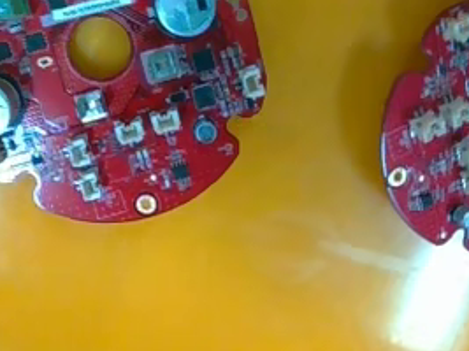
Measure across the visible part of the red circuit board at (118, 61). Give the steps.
True size ≈ 7.3 cm
Endpoints: (23, 105), (248, 3)
Apparent size = √((248 - 23)² + (105 - 3)²) = 247 px
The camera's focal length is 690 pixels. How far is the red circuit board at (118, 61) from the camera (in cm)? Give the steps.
Distance = focal length · true size / apparent size = 690 · 7.3 / 247 = 20.4 cm
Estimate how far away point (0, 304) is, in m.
0.245
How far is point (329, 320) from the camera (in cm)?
26.4
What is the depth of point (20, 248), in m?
0.236
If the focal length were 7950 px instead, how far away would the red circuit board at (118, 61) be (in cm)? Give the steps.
Distance = focal length · true size / apparent size = 7950 · 7.3 / 247 = 235.0 cm
